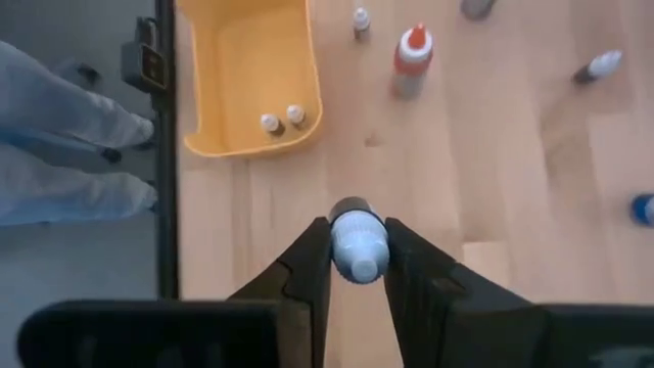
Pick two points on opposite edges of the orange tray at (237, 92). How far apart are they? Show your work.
Actual span: about 14.0 cm
Edges: (194, 79), (317, 72)
Span in the image = sqrt((317 - 194)^2 + (79 - 72)^2) = 123 px
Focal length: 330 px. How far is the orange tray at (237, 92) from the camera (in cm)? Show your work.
Distance = focal length * actual span / span in the image = 330 * 14.0 / 123 = 37.6 cm
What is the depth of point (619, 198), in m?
0.334
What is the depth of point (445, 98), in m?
0.372
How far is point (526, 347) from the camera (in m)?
0.040
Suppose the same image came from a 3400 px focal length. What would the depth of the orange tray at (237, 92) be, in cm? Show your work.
Distance = focal length * actual span / span in the image = 3400 * 14.0 / 123 = 387.0 cm
